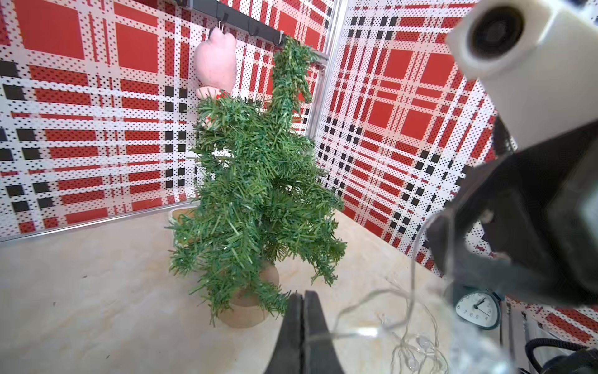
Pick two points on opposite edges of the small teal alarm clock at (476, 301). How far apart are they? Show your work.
Real size ≈ 7.1 cm
Opposite edges: (472, 323), (479, 289)
Size in the image = √((479 - 472)² + (323 - 289)²) = 35 px
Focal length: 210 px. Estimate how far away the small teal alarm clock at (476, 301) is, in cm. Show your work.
Depth = focal length · real size / size in the image = 210 · 7.1 / 35 = 42.6 cm
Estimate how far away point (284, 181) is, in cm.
28.2
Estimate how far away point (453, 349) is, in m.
0.394
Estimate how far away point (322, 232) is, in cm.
27.1
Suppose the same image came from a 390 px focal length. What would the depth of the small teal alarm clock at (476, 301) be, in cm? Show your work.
Depth = focal length · real size / size in the image = 390 · 7.1 / 35 = 79.1 cm
